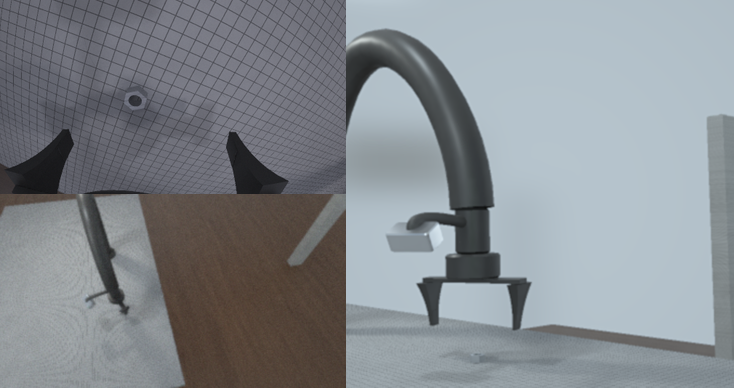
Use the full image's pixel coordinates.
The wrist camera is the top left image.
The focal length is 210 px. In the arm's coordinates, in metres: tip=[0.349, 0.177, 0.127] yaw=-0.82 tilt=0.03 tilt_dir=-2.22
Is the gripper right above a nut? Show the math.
Nut: pixel (133, 102)
Going straight down, the gripper lands at: (150, 107)
Gap right in the picture: about -0.013 m
Gap up in the picture: about 0.007 m
Picture right, in the arm's axes = (cos(yaw), sin(yaw)) = (cos(-0.82), sin(-0.82)) = (0.682, -0.731)
Picture up, in the arm's axes = (-sin(yaw), cos(yaw)) = (0.731, 0.682)
Move = gap right * picture right + gap up * picture up = -0.013 * (0.682, -0.731) + 0.007 * (0.731, 0.682) = (-0.004, 0.014) m
Target = tip + move = (0.349, 0.177) + (-0.004, 0.014) = (0.345, 0.191) m
Distance to move = sqrt((-0.004)^2 + 0.014^2) = 0.015 m
Lined up (within 0.02 m)? 0.015 < 0.02, so yes
